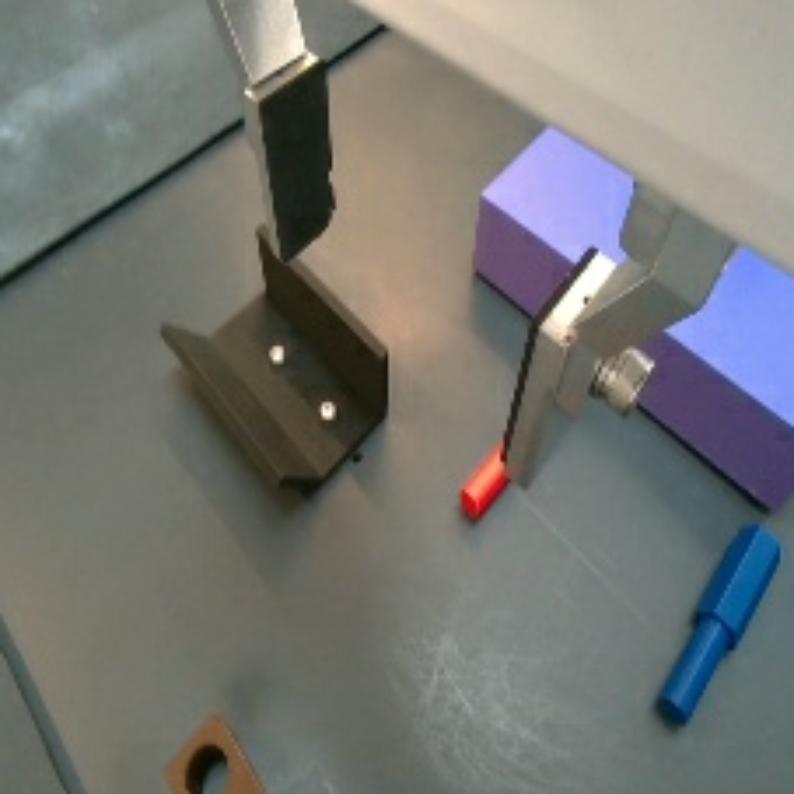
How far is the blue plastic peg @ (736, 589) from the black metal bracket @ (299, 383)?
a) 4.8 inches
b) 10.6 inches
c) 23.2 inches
b
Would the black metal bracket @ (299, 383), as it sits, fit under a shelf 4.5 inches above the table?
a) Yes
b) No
a
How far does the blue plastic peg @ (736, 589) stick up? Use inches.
0.9 inches
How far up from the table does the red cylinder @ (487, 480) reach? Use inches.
0.7 inches
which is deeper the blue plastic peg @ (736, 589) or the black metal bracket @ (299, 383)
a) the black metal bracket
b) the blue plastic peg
a
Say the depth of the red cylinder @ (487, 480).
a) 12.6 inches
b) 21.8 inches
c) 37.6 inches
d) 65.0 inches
a
